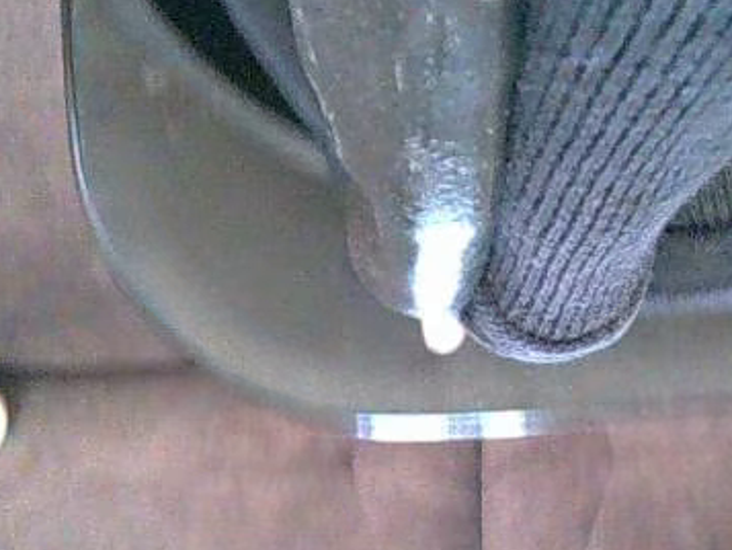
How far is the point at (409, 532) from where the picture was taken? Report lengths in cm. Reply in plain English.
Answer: In this image, the depth of the point at (409, 532) is roughly 88.5 centimeters.
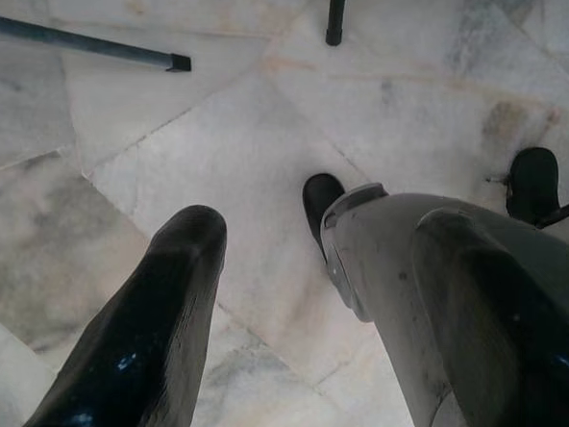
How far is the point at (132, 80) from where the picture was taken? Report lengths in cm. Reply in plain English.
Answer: In this image, the depth of the point at (132, 80) is roughly 58.4 centimeters.
